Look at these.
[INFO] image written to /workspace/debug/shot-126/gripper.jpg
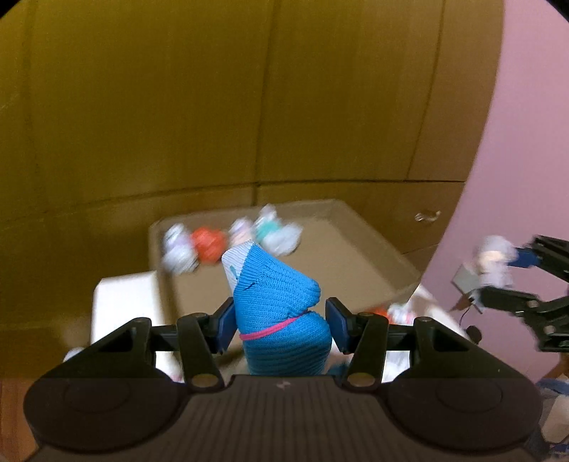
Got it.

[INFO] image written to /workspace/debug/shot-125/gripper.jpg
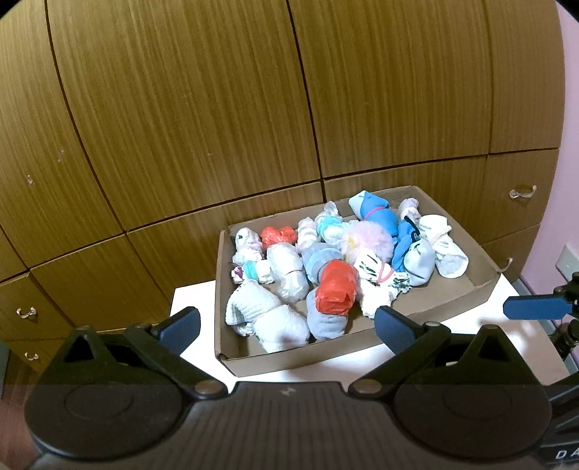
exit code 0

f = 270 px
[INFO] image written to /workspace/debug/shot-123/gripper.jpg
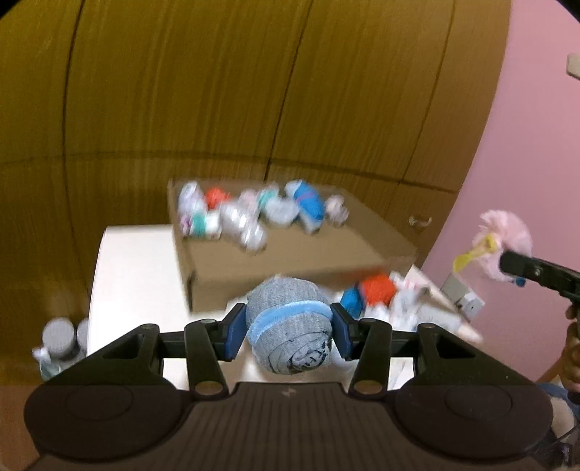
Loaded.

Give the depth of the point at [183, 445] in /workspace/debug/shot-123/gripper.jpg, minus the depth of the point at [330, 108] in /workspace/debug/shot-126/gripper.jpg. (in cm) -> -33.8 centimetres.
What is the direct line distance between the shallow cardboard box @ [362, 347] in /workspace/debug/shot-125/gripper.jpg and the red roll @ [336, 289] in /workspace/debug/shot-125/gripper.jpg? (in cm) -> 6.9 centimetres.
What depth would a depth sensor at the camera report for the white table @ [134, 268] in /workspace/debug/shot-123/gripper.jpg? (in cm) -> 23.7 centimetres.
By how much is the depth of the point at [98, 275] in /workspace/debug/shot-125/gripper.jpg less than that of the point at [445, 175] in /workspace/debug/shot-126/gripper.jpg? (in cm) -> 19.1 centimetres.
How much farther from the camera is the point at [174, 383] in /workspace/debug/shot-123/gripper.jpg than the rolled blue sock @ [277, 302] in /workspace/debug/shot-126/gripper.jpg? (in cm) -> 3.6 centimetres.
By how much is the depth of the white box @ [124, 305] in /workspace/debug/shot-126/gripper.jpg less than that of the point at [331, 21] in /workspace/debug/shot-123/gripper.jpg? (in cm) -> 5.9 centimetres.
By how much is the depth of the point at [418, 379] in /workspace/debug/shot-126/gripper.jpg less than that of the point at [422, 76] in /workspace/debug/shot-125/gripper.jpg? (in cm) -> 23.4 centimetres.
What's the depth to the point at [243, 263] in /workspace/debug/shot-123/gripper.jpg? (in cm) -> 29.2 centimetres.
